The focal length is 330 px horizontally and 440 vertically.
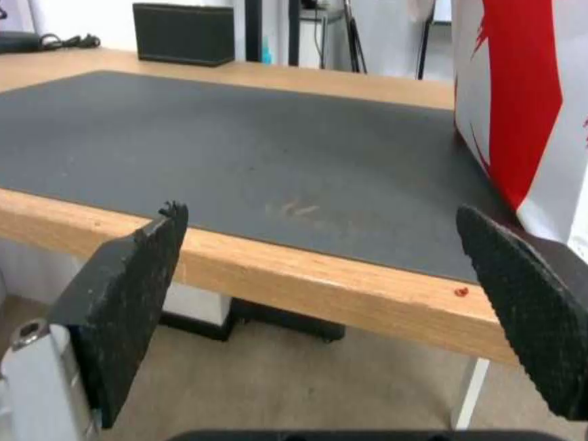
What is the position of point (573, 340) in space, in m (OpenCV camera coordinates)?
(0.065, 0.021, 0.076)

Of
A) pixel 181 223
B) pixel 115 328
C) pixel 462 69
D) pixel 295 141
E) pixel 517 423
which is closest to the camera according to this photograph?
pixel 115 328

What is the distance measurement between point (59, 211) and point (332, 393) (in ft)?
3.188

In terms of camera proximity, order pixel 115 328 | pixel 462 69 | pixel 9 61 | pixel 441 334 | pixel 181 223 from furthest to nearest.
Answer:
pixel 9 61 → pixel 462 69 → pixel 441 334 → pixel 181 223 → pixel 115 328

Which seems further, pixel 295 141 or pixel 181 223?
pixel 295 141

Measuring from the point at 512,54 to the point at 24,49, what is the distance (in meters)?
1.007

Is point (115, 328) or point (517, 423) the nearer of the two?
point (115, 328)

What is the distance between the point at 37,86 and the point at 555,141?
0.702 metres

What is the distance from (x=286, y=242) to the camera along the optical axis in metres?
0.241

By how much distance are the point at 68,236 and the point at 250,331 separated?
1.047m

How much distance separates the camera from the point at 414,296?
209 mm

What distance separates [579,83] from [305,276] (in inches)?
7.49

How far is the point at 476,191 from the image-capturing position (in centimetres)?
31.6

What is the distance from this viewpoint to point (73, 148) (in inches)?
13.93

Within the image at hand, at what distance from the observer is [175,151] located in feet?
1.178

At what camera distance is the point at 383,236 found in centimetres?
25.2

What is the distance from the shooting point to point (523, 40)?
225mm

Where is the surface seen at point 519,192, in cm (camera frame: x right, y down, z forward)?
(16.9, -1.6, 24.4)

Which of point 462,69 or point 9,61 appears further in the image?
point 9,61

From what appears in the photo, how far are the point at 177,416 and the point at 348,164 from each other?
0.926 m

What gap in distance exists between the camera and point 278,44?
151.7 cm

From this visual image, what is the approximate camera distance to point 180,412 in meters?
1.026

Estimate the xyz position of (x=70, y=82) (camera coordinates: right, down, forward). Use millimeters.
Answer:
(-392, -181, 580)
